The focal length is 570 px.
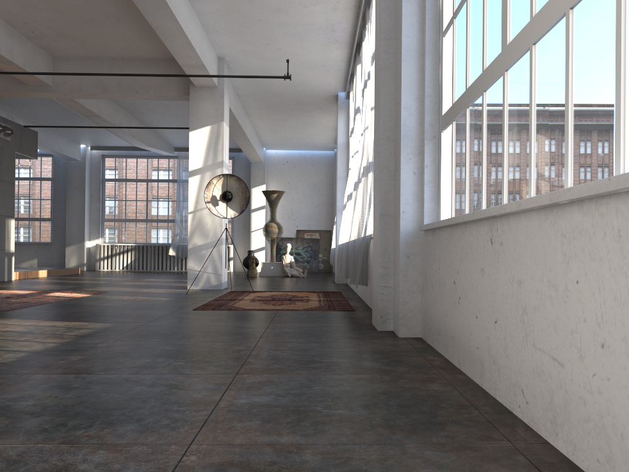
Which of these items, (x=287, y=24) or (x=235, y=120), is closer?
(x=287, y=24)

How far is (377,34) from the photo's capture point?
506 centimetres

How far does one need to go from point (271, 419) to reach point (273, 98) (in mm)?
10863

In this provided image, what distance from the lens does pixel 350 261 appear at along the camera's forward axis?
6.71 m

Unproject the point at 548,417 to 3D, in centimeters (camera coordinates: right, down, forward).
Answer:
(82, 64, 194)

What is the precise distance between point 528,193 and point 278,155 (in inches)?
654

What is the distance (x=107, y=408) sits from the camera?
237 centimetres

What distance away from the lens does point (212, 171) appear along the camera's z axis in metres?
9.82

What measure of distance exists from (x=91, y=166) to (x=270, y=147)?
588cm

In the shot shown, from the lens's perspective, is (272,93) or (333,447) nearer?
(333,447)

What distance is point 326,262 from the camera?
60.6 ft

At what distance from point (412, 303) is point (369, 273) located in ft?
8.38

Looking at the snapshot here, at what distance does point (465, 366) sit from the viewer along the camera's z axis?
9.95 ft

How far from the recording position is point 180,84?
10.0 metres

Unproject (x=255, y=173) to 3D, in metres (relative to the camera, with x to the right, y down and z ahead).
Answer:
(-1.90, -1.99, 18.37)

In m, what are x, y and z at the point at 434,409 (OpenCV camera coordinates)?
(0.50, 0.73, 2.34)

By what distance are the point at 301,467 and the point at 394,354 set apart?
6.54 feet

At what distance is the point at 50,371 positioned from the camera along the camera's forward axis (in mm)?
3110

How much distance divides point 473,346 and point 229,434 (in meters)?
1.42

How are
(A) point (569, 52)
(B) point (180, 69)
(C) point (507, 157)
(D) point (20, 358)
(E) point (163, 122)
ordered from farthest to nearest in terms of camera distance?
1. (E) point (163, 122)
2. (B) point (180, 69)
3. (D) point (20, 358)
4. (C) point (507, 157)
5. (A) point (569, 52)

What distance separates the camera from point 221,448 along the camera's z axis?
188 cm

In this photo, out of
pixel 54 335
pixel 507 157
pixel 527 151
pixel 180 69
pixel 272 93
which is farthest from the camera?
pixel 272 93

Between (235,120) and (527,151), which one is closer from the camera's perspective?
(527,151)
